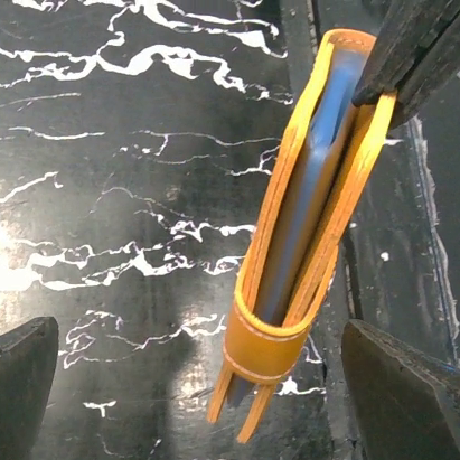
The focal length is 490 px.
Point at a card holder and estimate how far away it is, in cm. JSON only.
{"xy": [303, 212], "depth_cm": 10.0}
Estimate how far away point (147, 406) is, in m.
0.261
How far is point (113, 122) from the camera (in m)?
0.299
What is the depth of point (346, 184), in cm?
9.7
